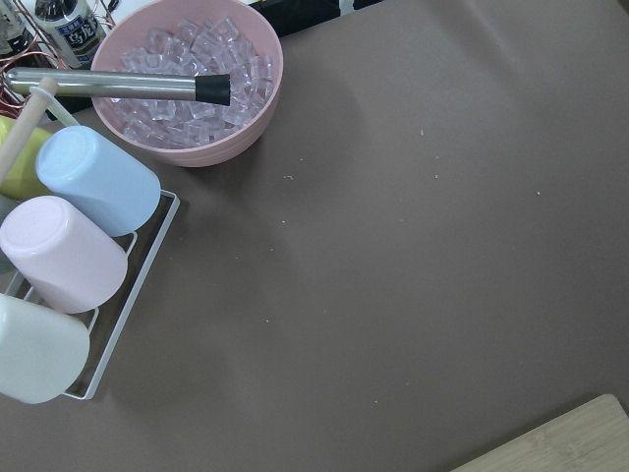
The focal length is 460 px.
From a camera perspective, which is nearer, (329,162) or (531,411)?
(531,411)

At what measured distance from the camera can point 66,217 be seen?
34.6 centimetres

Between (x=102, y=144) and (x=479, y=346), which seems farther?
(x=479, y=346)

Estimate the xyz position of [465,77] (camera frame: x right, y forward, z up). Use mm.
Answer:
(185, 563, 199)

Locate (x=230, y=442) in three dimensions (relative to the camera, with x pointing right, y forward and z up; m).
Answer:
(-0.080, 0.431, -0.192)

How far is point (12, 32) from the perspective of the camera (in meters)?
0.58

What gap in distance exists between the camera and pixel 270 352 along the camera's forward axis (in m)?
0.46

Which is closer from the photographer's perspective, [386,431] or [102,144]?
[102,144]

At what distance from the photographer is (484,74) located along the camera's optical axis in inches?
22.17

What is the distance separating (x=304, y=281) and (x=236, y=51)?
0.27 metres

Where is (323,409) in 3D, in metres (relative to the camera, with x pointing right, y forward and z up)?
(0.008, 0.438, -0.164)

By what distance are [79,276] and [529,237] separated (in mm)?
437

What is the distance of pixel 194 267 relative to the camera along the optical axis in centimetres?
49.2

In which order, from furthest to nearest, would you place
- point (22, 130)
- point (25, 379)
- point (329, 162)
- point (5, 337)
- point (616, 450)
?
point (329, 162) > point (616, 450) > point (22, 130) > point (25, 379) > point (5, 337)

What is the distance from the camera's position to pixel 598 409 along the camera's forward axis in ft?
1.37

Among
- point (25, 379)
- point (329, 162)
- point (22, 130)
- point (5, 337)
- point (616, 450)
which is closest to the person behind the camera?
point (5, 337)

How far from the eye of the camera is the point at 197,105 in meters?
0.49

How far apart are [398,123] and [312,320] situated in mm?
255

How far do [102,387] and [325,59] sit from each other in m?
0.46

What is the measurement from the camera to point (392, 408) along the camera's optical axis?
17.17 inches

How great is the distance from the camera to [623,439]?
1.337ft

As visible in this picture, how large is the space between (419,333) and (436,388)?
0.05 m

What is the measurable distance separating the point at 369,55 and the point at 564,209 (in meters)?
0.30
